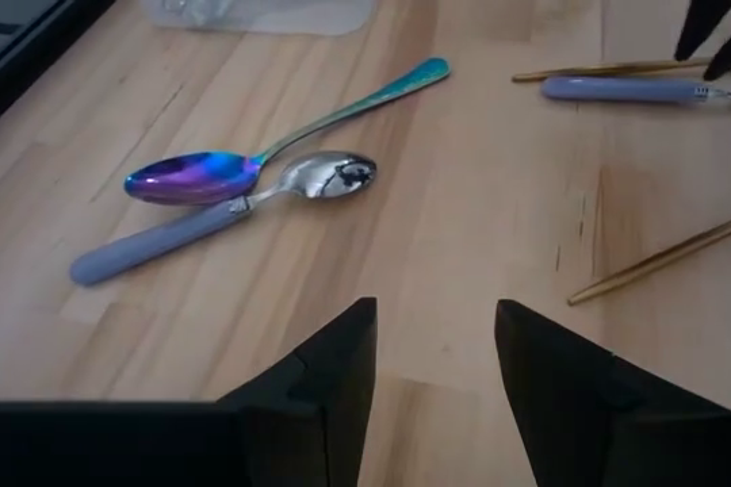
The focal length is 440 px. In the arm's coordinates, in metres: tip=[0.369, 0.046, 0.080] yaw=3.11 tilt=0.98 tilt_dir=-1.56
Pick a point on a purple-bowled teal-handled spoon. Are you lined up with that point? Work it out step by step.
Purple-bowled teal-handled spoon: at (271, 146)
Where the gripper would land if lowered straight down: (441, 416)
Error right in the image ≈ -0.094 m
Error up in the image ≈ 0.155 m
Image right, in the arm's axes = (cos(yaw), sin(yaw)) = (cos(3.11), sin(3.11)) = (-1.000, 0.032)
Image up, in the arm's axes = (-sin(yaw), cos(yaw)) = (-0.032, -1.000)
Move = error right × image right + error up × image up = -0.094 × (-1.000, 0.032) + 0.155 × (-0.032, -1.000) = (0.089, -0.158) m
Target = tip + move = (0.369, 0.046) + (0.089, -0.158) = (0.458, -0.112) m
Distance to move = √(0.089² + (-0.158)²) = 0.181 m
Lined up (within 0.02 m)? 0.181 ≥ 0.02, so no
